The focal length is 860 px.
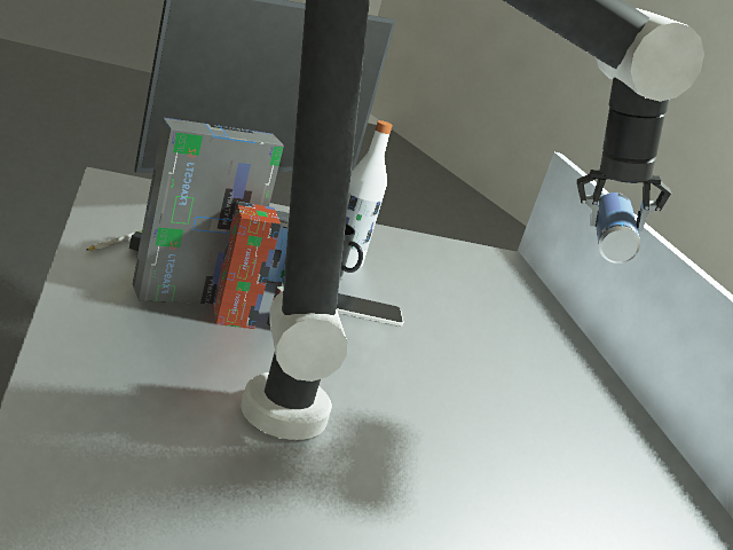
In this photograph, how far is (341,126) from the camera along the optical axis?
101.7 cm

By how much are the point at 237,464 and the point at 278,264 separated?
56.1 cm

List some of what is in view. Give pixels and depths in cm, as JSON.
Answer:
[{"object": "box", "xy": [198, 205], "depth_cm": 137.1}, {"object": "phone", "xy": [369, 309], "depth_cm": 159.7}, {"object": "can", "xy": [616, 228], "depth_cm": 112.2}]

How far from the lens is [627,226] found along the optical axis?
112.4 centimetres

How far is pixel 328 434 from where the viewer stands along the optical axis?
1.21m

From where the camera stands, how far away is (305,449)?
1160 millimetres

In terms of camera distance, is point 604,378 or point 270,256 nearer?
point 270,256

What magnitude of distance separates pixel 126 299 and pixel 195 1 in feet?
1.75

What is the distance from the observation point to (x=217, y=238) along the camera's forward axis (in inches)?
55.57

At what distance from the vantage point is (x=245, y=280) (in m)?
1.38

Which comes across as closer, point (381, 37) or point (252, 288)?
point (252, 288)

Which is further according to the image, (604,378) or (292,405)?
(604,378)

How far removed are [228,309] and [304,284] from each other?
0.33m

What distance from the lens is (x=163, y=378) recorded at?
122.1 cm

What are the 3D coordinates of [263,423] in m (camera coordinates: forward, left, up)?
(1.160, 0.138, -0.200)

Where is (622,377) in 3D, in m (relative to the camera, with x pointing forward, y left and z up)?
(1.640, -0.488, -0.195)

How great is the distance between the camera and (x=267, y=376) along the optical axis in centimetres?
123.6

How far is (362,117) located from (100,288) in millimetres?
762
